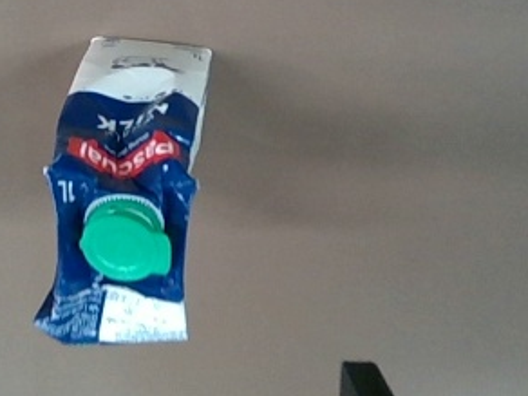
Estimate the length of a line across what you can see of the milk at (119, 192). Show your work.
Physical span ≈ 5.4 cm
Edge pixels: (51, 186), (190, 199)
Span in pixels = √((190 − 51)² + (199 − 186)²) = 140 px
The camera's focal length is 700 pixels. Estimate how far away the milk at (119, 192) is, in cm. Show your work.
Distance = focal length × physical span ÷ span in pixels = 700 × 5.4 ÷ 140 = 27.0 cm
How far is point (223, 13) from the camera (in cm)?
42.8
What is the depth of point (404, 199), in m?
0.474
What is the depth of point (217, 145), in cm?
46.2
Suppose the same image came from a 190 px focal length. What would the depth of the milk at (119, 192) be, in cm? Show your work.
Distance = focal length × physical span ÷ span in pixels = 190 × 5.4 ÷ 140 = 7.3 cm
